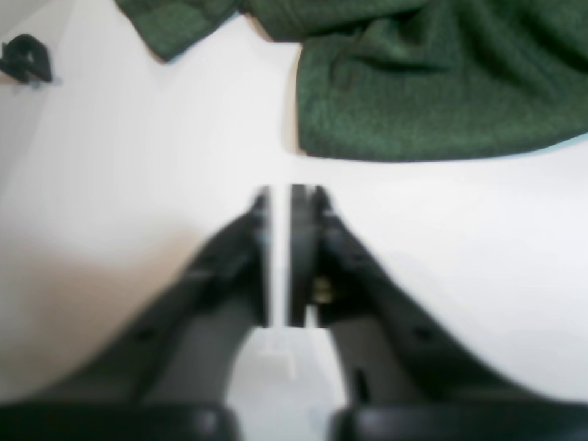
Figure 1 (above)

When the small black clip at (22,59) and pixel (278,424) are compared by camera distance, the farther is the small black clip at (22,59).
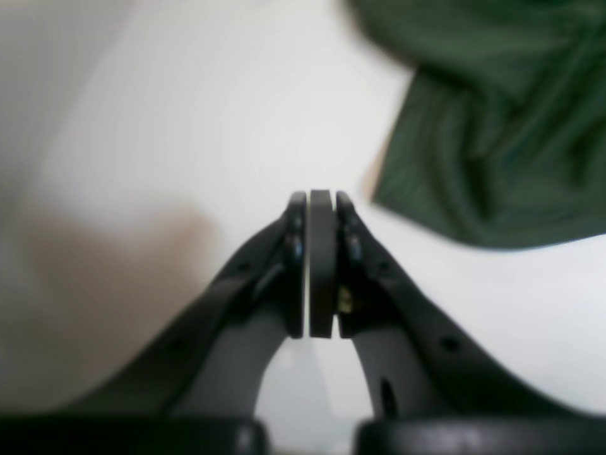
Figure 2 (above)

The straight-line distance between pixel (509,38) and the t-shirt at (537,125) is 52 mm.
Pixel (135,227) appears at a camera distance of 251 mm.
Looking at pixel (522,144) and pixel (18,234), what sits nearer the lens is pixel (522,144).
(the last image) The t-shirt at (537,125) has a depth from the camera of 186 mm.
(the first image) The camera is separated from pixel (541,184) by 171 mm.
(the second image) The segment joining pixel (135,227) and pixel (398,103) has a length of 198 mm.
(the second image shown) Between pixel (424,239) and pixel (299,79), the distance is 129 mm.
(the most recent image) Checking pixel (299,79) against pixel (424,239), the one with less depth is pixel (424,239).
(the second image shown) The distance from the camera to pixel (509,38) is 187 mm.
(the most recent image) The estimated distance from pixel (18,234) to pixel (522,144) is 360 mm.
